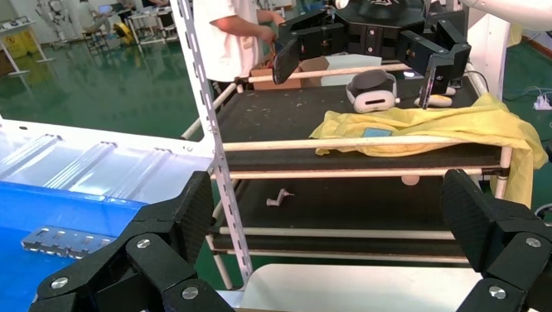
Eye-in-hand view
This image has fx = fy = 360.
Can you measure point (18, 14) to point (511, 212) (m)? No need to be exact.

Estimated: 7.13 metres.

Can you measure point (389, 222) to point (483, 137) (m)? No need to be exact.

Estimated: 0.52 metres.

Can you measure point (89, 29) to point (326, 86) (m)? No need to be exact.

Estimated: 5.40 metres.

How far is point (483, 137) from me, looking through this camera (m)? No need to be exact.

Estimated at 0.97 metres.

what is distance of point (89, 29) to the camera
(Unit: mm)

About 5795 millimetres.

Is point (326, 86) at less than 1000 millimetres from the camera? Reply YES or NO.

NO

